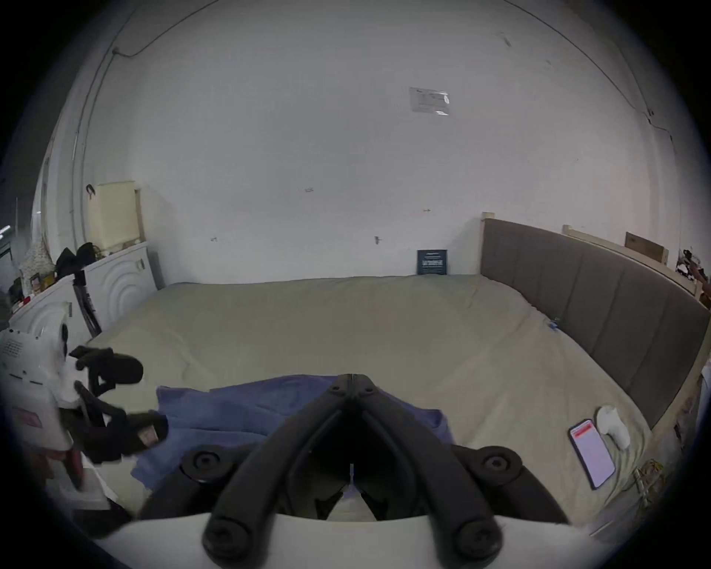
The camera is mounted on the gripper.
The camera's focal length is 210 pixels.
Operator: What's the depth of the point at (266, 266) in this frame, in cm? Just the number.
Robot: 113.9
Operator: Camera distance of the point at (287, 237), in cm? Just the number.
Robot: 108.4
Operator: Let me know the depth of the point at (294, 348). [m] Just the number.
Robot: 0.542
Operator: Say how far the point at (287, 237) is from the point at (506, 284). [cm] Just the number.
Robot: 111.4
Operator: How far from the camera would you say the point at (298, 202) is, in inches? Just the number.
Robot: 40.1
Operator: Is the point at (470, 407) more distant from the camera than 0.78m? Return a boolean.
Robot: false
